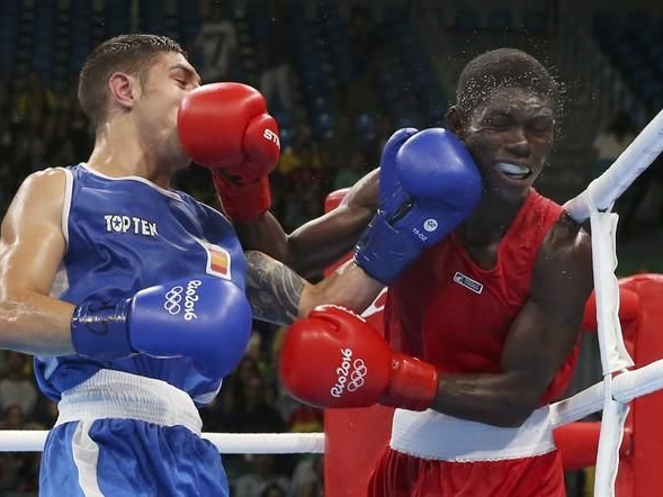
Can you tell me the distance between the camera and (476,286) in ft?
7.01

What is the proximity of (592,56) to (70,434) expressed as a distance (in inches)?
302

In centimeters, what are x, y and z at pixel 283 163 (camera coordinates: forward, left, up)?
(738, 31, 55)

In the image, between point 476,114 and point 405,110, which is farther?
point 405,110

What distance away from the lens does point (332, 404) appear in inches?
79.2

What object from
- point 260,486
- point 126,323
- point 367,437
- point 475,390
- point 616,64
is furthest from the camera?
point 616,64

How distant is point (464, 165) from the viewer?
2034 mm

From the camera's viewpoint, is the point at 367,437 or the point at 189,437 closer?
the point at 189,437

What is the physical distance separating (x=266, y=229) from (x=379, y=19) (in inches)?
278

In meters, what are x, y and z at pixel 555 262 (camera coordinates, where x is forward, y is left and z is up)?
(2.10, -0.41, -0.03)

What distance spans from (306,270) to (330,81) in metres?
6.22

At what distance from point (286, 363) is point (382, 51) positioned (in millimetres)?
6854

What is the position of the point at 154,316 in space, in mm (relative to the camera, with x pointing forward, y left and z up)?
(1685, 262, -101)

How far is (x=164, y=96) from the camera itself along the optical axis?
214 centimetres

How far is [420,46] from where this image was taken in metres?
8.67

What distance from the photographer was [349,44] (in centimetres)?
884

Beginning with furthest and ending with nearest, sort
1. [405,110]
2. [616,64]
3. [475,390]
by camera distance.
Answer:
[616,64], [405,110], [475,390]

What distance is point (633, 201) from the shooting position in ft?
25.1

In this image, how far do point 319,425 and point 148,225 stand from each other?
4.10 metres

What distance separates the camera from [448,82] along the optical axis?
25.4ft

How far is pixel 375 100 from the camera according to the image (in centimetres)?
805

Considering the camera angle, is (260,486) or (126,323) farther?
(260,486)

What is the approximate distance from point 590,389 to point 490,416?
20 centimetres
